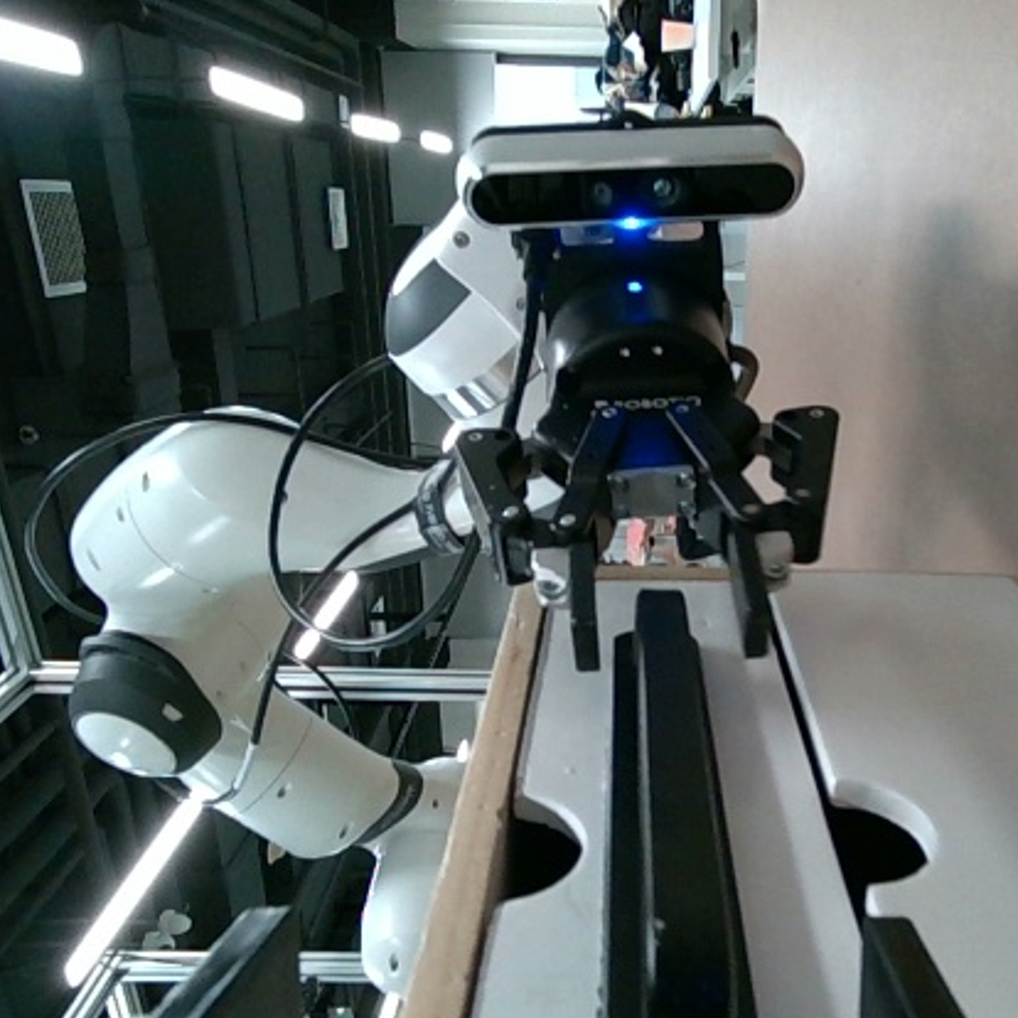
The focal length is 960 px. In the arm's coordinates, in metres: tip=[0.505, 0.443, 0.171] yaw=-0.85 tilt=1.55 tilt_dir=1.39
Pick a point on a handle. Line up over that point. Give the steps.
Handle: at (670, 852)
Where the gripper would land: right of the picture
Offset right in the picture ≈ 0.009 m, ignoring height (the point only appears left of the landing spot because of the viewpoint)
Offset up in the picture ≈ 0.011 m
Picture right, in the arm's axes = (cos(yaw), sin(yaw)) = (cos(-0.85), sin(-0.85)) = (0.660, -0.751)
Picture up, in the arm's axes = (-sin(yaw), cos(yaw)) = (0.751, 0.660)
Move = offset right × picture right + offset up × picture up = 0.009 × (0.660, -0.751) + 0.011 × (0.751, 0.660) = (0.014, 0.001) m
New position = tip + move = (0.505, 0.443) + (0.014, 0.001) = (0.519, 0.444) m
Length of the move = √(0.014² + 0.001²) = 0.014 m
Lined up to begin with (within 0.02 m)? 0.014 < 0.02, so yes
